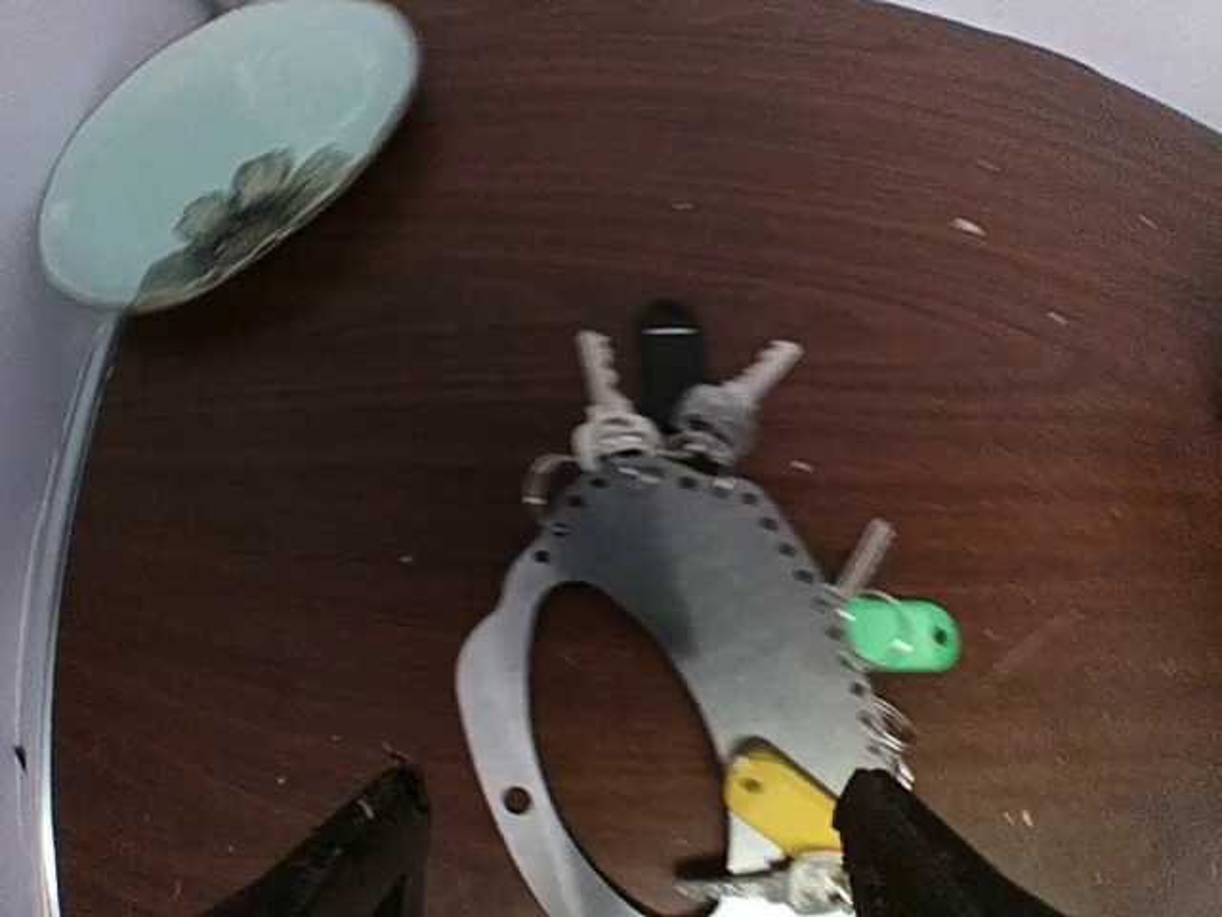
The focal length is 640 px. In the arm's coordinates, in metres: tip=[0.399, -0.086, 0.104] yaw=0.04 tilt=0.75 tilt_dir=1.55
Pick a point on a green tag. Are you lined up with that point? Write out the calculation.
Green tag: at (905, 635)
Spot straight below the gripper: (622, 748)
Error right in the image ≈ 0.089 m
Error up in the image ≈ 0.031 m
Image right, in the arm's axes = (cos(yaw), sin(yaw)) = (cos(0.04), sin(0.04)) = (0.999, 0.040)
Image up, in the arm's axes = (-sin(yaw), cos(yaw)) = (-0.040, 0.999)
Move = error right × image right + error up × image up = 0.089 × (0.999, 0.040) + 0.031 × (-0.040, 0.999) = (0.088, 0.035) m
Goal = tip + move = (0.399, -0.086) + (0.088, 0.035) = (0.487, -0.051) m
Distance to move = √(0.088² + 0.035²) = 0.095 m
Lined up (within 0.02 m)? 0.095 ≥ 0.02, so no
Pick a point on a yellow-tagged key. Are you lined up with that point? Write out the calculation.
Yellow-tagged key: at (774, 797)
Spot straight below the gripper: (622, 748)
Error right in the image ≈ 0.042 m
Error up in the image ≈ -0.015 m
Image right, in the arm's axes = (cos(yaw), sin(yaw)) = (cos(0.04), sin(0.04)) = (0.999, 0.040)
Image up, in the arm's axes = (-sin(yaw), cos(yaw)) = (-0.040, 0.999)
Move = error right × image right + error up × image up = 0.042 × (0.999, 0.040) + (-0.015) × (-0.040, 0.999) = (0.043, -0.013) m
Goal = tip + move = (0.399, -0.086) + (0.043, -0.013) = (0.442, -0.099) m
Distance to move = √(0.043² + (-0.013)²) = 0.045 m
Lined up (within 0.02 m)? 0.045 ≥ 0.02, so no
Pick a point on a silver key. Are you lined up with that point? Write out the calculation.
Silver key: at (715, 415)
Spot straight below the gripper: (622, 748)
Error right in the image ≈ 0.029 m
Error up in the image ≈ 0.104 m
Image right, in the arm's axes = (cos(yaw), sin(yaw)) = (cos(0.04), sin(0.04)) = (0.999, 0.040)
Image up, in the arm's axes = (-sin(yaw), cos(yaw)) = (-0.040, 0.999)
Move = error right × image right + error up × image up = 0.029 × (0.999, 0.040) + 0.104 × (-0.040, 0.999) = (0.025, 0.105) m
Goal = tip + move = (0.399, -0.086) + (0.025, 0.105) = (0.424, 0.019) m
Distance to move = √(0.025² + 0.105²) = 0.108 m
Lined up (within 0.02 m)? 0.108 ≥ 0.02, so no
